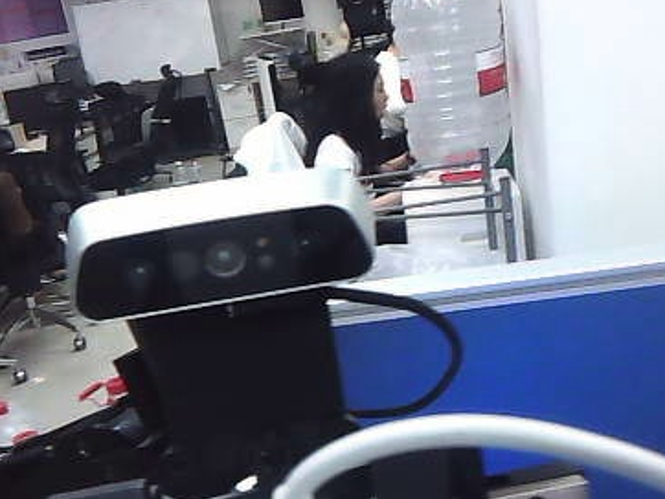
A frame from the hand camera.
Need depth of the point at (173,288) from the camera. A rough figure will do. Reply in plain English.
Maybe 0.2 m.
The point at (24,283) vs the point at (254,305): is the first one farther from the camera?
Yep.
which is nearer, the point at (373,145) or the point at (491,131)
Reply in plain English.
The point at (491,131) is closer.
